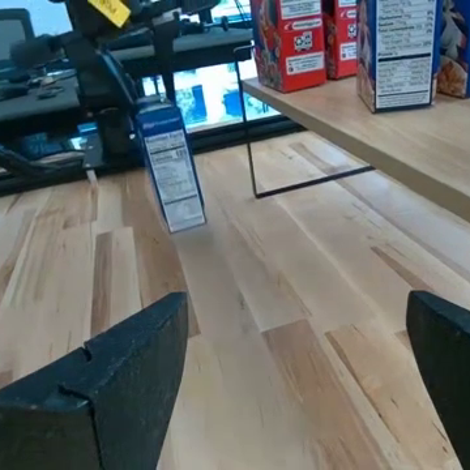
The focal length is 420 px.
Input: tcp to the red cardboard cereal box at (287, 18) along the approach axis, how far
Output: 0.302 metres
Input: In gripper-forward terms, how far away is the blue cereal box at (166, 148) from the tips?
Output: 0.296 metres
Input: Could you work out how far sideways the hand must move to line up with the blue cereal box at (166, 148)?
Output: 0.100 metres left
